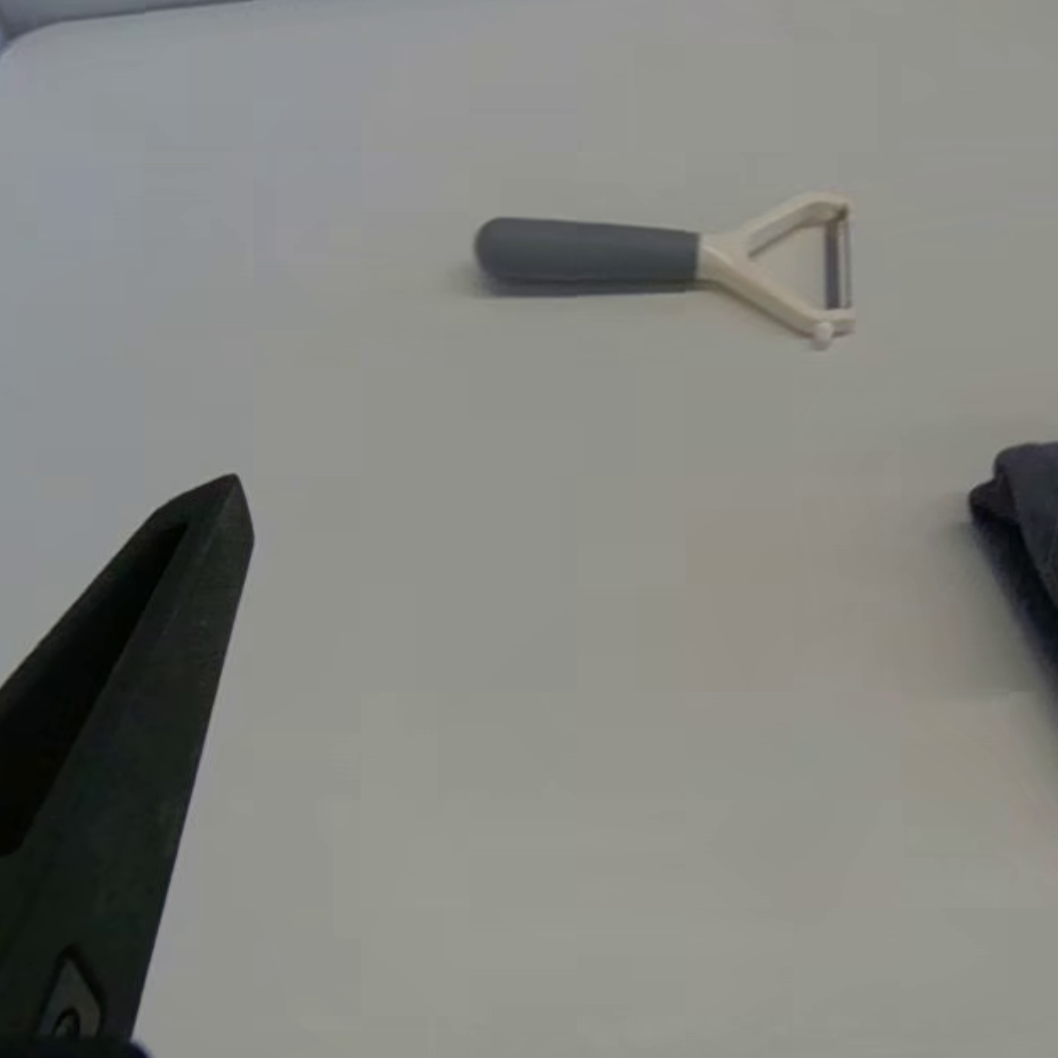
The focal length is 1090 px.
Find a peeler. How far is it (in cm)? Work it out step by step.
Position in the image: (669, 259)
Endpoints: (498, 281), (848, 269)
Apparent span = √((848 − 498)² + (281 − 269)²) = 350 px
Actual span ≈ 13.4 cm
Depth = focal length × actual span / apparent span = 1090 × 13.4 / 350 = 41.7 cm
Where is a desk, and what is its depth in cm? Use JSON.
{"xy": [510, 697], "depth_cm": 33.4}
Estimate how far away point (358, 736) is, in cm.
33.2
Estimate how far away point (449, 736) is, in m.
0.329
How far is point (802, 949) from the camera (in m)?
0.288
